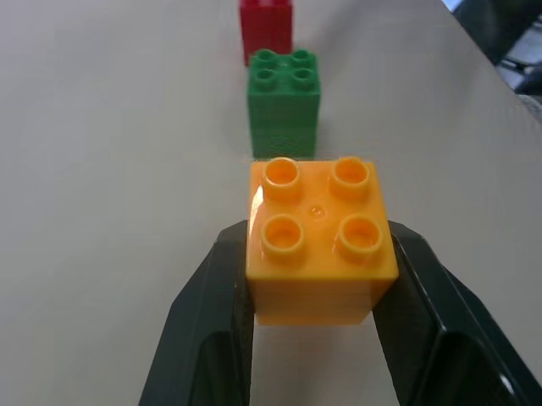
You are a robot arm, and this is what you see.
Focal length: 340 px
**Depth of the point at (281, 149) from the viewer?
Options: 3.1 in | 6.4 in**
6.4 in

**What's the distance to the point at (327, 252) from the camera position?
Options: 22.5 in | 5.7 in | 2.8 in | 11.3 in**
2.8 in

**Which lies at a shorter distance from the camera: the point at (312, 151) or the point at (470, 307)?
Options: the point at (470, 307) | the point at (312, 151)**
the point at (470, 307)

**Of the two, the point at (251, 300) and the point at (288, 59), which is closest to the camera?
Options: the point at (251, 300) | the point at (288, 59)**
the point at (251, 300)

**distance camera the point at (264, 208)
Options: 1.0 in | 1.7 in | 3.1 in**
3.1 in

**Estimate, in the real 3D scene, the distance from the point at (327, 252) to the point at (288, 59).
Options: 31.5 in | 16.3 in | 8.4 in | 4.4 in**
4.4 in

